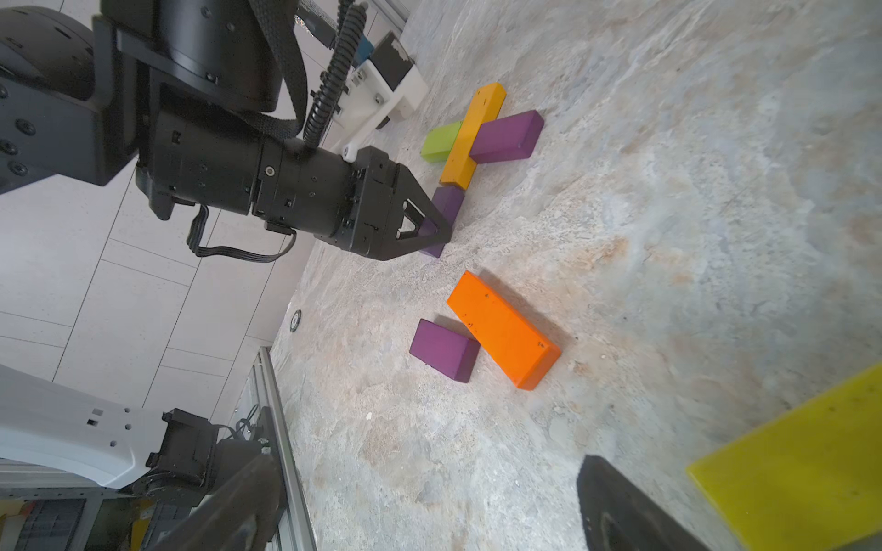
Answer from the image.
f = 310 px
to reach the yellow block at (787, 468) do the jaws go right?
yes
